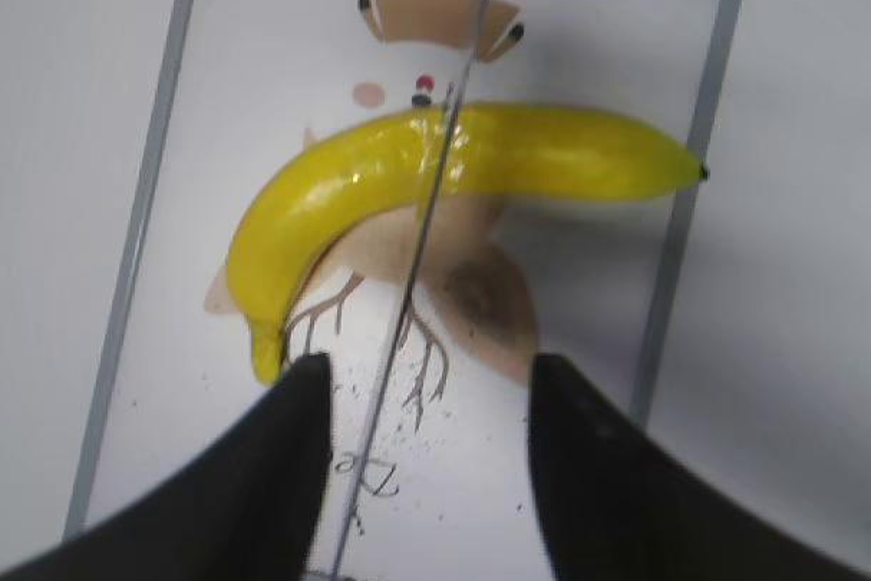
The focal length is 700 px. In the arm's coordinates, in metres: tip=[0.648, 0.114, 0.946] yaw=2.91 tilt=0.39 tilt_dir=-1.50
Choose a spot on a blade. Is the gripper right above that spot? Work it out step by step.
Blade: pixel (408, 276)
Going straight down, the gripper lands at: (472, 306)
Offset right in the picture: about -0.026 m
Offset up in the picture: about 0.011 m
Picture right, in the arm's axes = (cos(yaw), sin(yaw)) = (cos(2.91), sin(2.91)) = (-0.973, 0.230)
Picture up, in the arm's axes = (-sin(yaw), cos(yaw)) = (-0.230, -0.973)
Move = offset right * picture right + offset up * picture up = -0.026 * (-0.973, 0.230) + 0.011 * (-0.230, -0.973) = (0.023, -0.017) m
New position = tip + move = (0.648, 0.114) + (0.023, -0.017) = (0.671, 0.097) m
Length of the move = sqrt(0.023^2 + (-0.017)^2) = 0.029 m
Lined up (within 0.02 m)? 0.029 >= 0.02, so no
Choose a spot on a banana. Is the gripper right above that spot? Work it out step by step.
Banana: pixel (557, 157)
Going straight down, the gripper lands at: (472, 306)
Offset right in the picture: about 0.031 m
Offset up in the picture: about 0.057 m
Picture right, in the arm's axes = (cos(yaw), sin(yaw)) = (cos(2.91), sin(2.91)) = (-0.973, 0.230)
Picture up, in the arm's axes = (-sin(yaw), cos(yaw)) = (-0.230, -0.973)
Move = offset right * picture right + offset up * picture up = 0.031 * (-0.973, 0.230) + 0.057 * (-0.230, -0.973) = (-0.043, -0.048) m
New position = tip + move = (0.648, 0.114) + (-0.043, -0.048) = (0.605, 0.066) m
Length of the move = sqrt((-0.043)^2 + (-0.048)^2) = 0.064 m
Lined up (within 0.02 m)? 0.064 >= 0.02, so no
